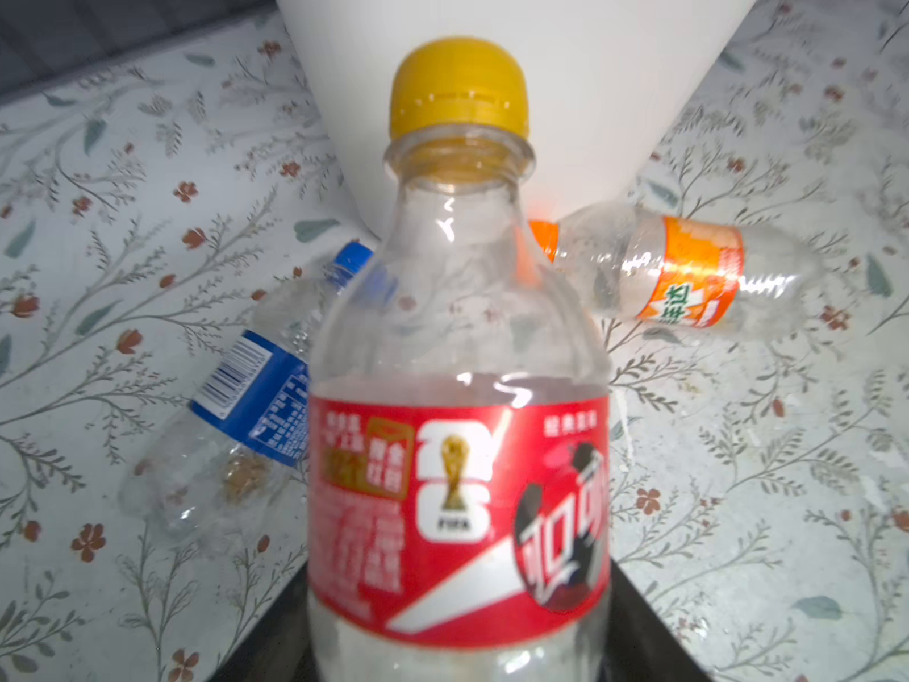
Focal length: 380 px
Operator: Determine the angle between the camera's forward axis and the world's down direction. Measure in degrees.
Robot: 21°.
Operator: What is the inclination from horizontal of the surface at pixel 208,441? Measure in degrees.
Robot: 8°.
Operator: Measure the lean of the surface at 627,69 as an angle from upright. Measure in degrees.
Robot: 1°.
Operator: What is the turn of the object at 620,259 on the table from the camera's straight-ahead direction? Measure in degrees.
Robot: 78°.
